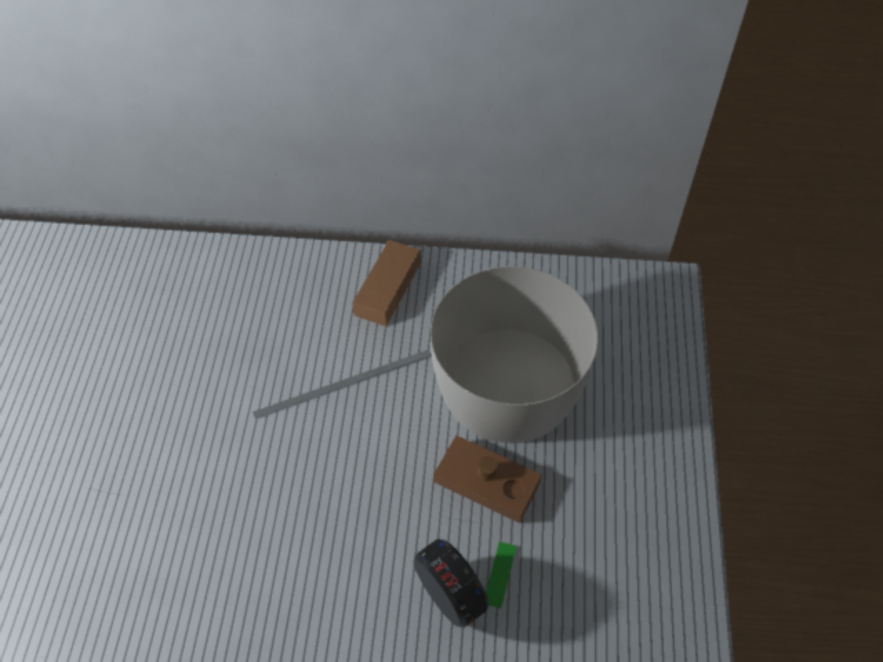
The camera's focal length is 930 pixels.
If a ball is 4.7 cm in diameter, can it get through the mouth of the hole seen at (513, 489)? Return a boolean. False
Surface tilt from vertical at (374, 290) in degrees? 90
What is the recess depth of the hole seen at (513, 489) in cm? 0.6
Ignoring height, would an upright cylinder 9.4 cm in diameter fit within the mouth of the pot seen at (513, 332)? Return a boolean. True
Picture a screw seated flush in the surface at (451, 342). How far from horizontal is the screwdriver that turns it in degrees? 12
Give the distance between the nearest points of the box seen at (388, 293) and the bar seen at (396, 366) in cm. 5.3
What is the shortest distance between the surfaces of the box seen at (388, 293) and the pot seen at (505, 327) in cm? 8.3
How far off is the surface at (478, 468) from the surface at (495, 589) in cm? 12.7
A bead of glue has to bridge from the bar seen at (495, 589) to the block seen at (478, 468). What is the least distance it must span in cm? 2.6
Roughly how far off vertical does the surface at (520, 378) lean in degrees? 90
